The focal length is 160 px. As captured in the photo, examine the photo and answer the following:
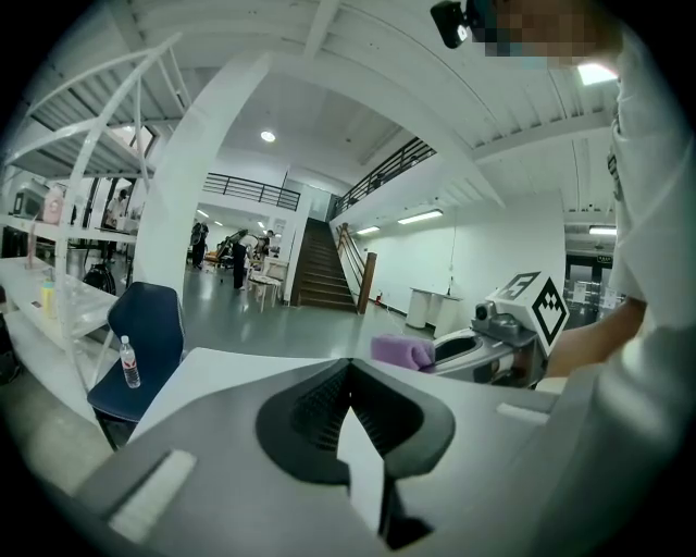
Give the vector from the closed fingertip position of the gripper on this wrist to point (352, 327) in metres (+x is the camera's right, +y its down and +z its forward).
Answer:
(0.048, 0.706, 2.281)

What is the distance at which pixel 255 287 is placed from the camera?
3018mm

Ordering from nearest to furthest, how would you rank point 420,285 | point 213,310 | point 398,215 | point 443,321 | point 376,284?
point 213,310 → point 443,321 → point 420,285 → point 398,215 → point 376,284

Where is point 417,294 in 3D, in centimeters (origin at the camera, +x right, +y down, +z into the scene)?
(130.9, 32.8, 302.6)

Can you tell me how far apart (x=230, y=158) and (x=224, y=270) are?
4.16 meters

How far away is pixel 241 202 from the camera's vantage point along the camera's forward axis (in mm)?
4922

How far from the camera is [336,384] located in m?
0.08

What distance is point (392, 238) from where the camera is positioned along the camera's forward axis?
4250 millimetres

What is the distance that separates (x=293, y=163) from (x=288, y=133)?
1.47 metres

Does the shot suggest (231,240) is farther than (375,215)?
No

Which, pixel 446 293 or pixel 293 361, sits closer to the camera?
pixel 293 361

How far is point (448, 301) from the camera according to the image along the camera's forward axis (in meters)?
2.41

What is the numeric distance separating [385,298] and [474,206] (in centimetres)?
287.0

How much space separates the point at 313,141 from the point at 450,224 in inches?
196.55

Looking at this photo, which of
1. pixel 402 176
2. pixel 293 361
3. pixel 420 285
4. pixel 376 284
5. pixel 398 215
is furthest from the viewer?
pixel 376 284

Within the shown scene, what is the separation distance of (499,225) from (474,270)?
88.7 cm

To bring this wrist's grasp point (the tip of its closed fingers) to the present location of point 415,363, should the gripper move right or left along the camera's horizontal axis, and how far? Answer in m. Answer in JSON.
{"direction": "right", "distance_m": 0.052}

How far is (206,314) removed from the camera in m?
1.65

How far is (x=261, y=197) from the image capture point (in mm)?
5219

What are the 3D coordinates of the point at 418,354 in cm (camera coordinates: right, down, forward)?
(6.1, 6.8, 13.2)

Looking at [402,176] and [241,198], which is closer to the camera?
[402,176]

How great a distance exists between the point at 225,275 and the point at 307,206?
9.385ft

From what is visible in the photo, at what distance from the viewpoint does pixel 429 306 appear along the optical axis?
117.98 inches

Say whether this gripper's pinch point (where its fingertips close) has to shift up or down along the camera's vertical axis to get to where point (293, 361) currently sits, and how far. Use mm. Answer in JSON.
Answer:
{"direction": "down", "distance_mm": 288}

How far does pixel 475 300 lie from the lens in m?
2.34

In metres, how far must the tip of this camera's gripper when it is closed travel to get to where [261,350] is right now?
1.60

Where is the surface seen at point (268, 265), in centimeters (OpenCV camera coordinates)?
(-150.2, -21.0, 286.2)
